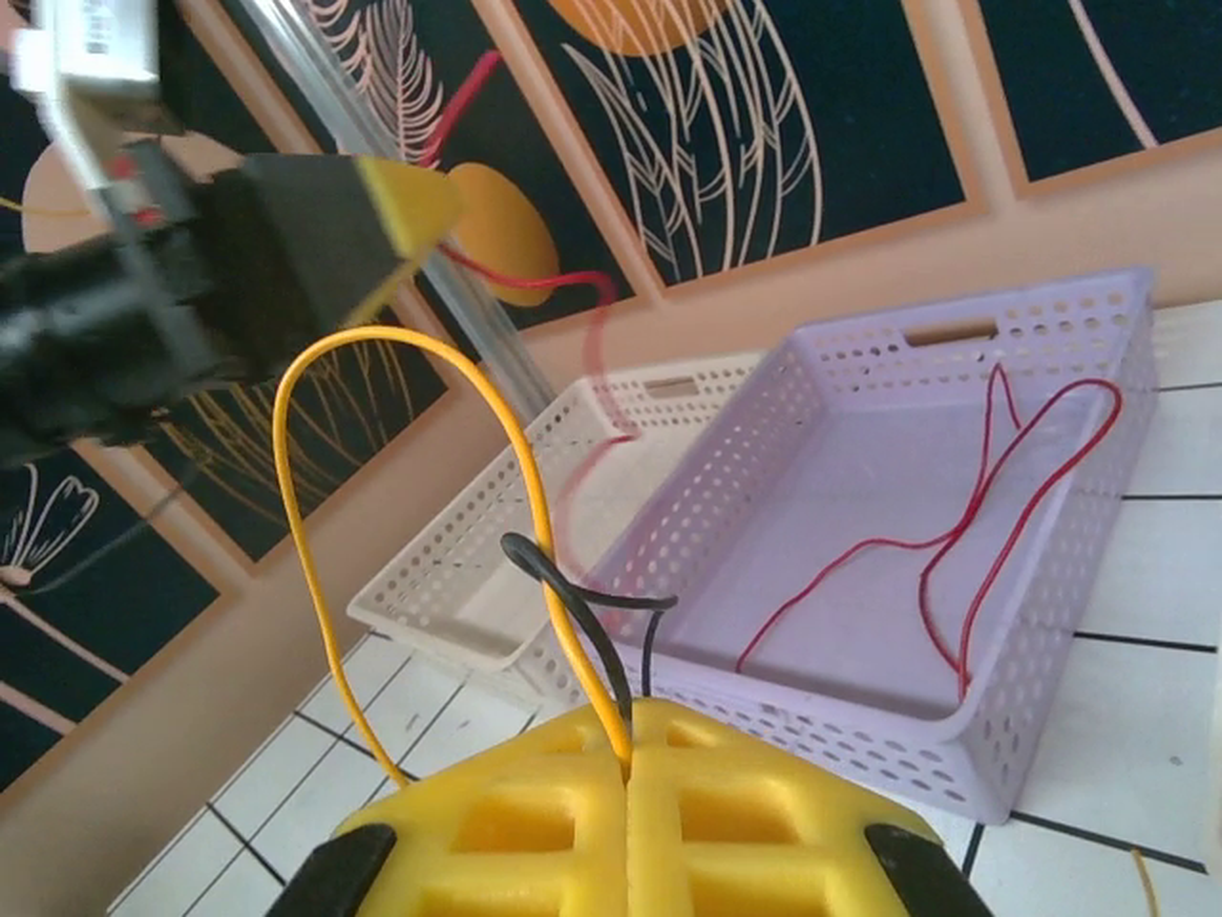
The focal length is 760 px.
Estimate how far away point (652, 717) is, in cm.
8.5
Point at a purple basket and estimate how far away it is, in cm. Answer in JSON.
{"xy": [846, 444], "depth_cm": 58.9}
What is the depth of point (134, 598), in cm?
69.7
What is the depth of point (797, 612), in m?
0.473
